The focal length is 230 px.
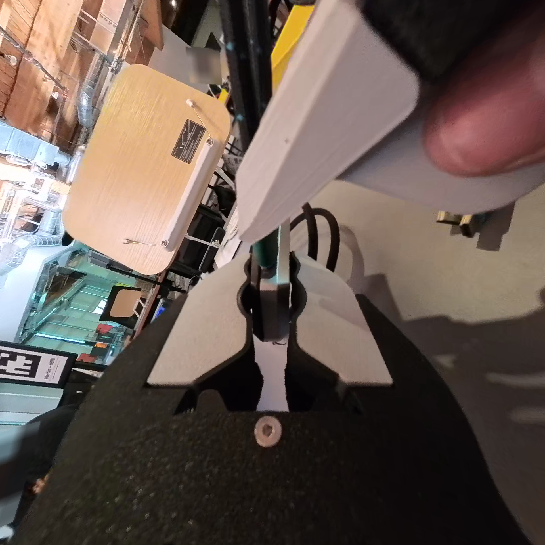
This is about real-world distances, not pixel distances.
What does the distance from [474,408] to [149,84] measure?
59.0 centimetres

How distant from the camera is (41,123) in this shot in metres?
3.896

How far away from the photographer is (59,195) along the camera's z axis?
13.857ft

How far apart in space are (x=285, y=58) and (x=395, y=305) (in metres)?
0.332

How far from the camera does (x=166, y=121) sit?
41.1 centimetres

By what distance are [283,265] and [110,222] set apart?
18.17 inches

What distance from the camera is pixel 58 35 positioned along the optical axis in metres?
3.480

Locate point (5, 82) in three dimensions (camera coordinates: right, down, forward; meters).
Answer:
(-3.776, -2.685, 3.231)

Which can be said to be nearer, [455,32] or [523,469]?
[455,32]

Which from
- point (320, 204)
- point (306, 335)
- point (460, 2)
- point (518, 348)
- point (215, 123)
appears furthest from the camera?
point (215, 123)

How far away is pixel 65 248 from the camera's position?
4.891 meters

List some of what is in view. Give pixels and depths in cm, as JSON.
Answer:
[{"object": "thin silver switch", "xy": [272, 306], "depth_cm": 10.1}, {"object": "green HDMI plug", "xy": [265, 250], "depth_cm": 9.5}]

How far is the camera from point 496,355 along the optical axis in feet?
0.340

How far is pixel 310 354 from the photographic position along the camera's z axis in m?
0.069

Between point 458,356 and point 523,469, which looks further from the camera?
point 458,356

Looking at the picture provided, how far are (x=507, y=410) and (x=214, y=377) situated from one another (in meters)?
0.121

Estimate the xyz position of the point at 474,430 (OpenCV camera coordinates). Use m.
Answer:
(0.089, 0.069, 0.101)

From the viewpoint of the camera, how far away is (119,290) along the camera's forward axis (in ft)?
7.944
